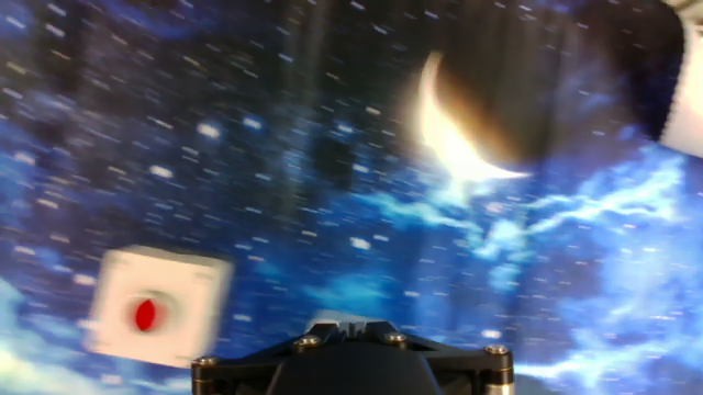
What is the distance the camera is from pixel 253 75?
17.15 inches

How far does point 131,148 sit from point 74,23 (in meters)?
0.118

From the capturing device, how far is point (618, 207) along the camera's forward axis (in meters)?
0.451

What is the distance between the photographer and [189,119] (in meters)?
0.434

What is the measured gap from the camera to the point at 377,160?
0.441 m

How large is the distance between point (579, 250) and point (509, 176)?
0.093 m

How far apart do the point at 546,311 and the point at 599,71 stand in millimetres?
221

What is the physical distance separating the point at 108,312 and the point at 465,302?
0.289 m

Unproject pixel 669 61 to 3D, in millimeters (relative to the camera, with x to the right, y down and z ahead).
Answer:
(285, -130, 451)

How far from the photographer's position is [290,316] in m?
0.440

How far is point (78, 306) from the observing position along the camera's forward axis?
43.1 cm

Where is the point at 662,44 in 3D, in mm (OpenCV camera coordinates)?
(279, -146, 451)

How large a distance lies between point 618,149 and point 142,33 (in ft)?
1.426

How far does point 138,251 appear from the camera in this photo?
367mm

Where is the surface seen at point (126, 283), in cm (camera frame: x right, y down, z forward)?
(-16.2, 5.6, 35.2)

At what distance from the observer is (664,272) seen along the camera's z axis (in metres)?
0.454

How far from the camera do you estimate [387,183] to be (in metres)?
0.442

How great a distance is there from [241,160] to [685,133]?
386 millimetres
